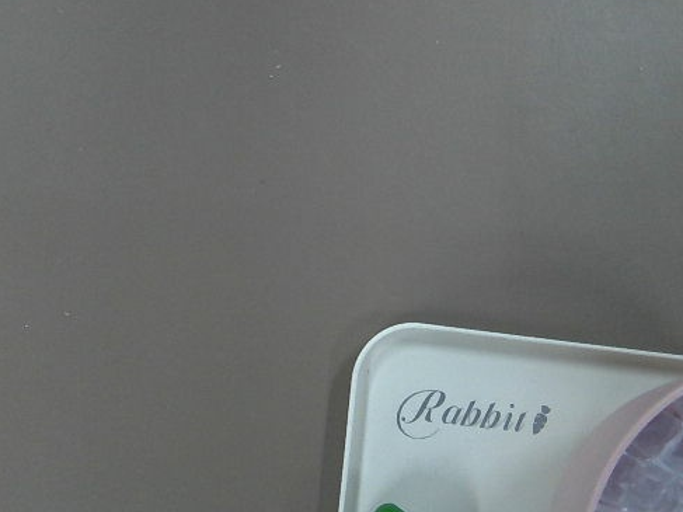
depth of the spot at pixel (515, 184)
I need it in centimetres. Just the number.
39.4
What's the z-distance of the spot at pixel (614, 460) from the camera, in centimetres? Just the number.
27.5
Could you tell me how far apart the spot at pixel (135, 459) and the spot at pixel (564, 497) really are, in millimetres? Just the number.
215
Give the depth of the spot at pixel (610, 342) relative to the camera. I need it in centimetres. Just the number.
38.8
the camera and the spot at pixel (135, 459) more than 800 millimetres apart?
No.
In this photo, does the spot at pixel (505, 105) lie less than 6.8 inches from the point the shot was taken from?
No.
